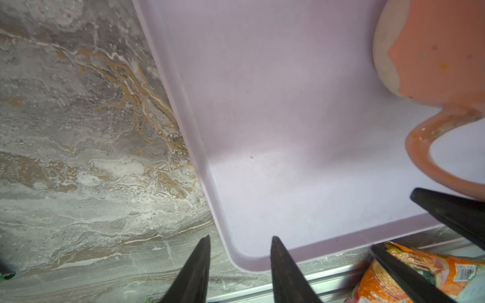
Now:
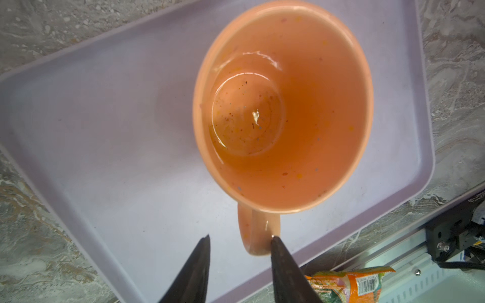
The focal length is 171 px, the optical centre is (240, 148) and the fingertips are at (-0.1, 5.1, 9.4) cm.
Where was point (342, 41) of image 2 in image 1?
out of view
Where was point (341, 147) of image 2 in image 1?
out of view
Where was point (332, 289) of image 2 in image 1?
[429, 268]
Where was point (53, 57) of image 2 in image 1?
out of view
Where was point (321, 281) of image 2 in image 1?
[419, 257]
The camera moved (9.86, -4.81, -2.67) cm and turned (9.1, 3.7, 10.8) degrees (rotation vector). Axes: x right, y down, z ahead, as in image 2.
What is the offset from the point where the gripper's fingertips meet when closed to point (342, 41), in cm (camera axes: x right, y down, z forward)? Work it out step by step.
Match in image 1: out of view, so can't triangulate
Depth by eye ~ 7.7 cm
Right of the camera ~ 4.6 cm
Down from the camera ~ -4.5 cm
From the fingertips = (right, down, depth) - fingertips = (4.6, -4.5, 7.7) - (-0.1, 5.1, 9.4) = (4.7, -9.6, -1.7) cm
Is that point where the fingertips would close? no
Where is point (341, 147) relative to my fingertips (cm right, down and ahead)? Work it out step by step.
Match in image 1: out of view, so can't triangulate
Depth by eye ~ 9.7 cm
Right of the camera = (x - centre x) * depth / focal length = (341 - 240) * 9.7 / 171 = 5.7 cm
Down from the camera = (y - centre y) * depth / focal length = (147 - 148) * 9.7 / 171 = -0.1 cm
From the fingertips = (right, down, depth) - fingertips = (5.7, -0.1, 9.7) - (-0.1, 5.1, 9.4) = (5.8, -5.2, 0.3) cm
Is that point where the fingertips would close? no
